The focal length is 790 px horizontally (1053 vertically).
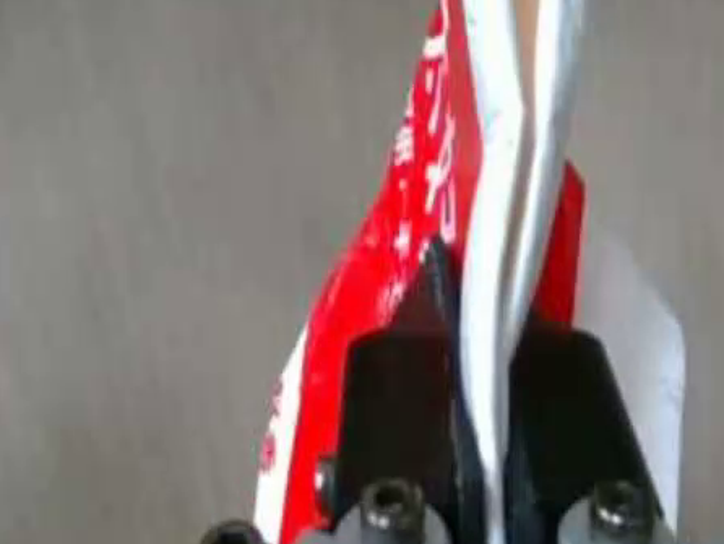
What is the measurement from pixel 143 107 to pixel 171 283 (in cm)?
9.2

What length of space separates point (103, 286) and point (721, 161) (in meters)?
0.244

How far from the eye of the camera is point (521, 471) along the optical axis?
10.4 centimetres

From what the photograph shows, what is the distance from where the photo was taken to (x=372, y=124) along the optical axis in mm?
346

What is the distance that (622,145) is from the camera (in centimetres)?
32.0

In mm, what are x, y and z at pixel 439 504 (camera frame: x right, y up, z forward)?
(10, -22, 99)

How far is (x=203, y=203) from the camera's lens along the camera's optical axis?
1.086 ft

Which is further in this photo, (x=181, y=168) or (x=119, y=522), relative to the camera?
(x=181, y=168)

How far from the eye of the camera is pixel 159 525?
24.9 cm

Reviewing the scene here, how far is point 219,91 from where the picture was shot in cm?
37.3

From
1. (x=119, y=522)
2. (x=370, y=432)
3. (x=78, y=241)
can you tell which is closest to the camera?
(x=370, y=432)

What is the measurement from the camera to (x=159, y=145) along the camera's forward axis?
14.01 inches

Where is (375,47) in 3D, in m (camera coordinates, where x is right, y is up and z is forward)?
(0.007, 0.078, 0.376)

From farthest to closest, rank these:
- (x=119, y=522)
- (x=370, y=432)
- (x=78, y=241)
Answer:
(x=78, y=241)
(x=119, y=522)
(x=370, y=432)

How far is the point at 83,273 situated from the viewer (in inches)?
12.52

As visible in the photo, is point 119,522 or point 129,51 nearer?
point 119,522

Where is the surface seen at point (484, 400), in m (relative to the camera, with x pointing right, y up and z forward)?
(0.017, -0.014, 0.112)

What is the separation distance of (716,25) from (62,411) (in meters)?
0.296

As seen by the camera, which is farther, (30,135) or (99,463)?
(30,135)

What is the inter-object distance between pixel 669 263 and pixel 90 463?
210mm

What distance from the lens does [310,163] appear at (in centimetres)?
33.5

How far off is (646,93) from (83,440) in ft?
0.805

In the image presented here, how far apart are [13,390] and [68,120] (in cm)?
12.2
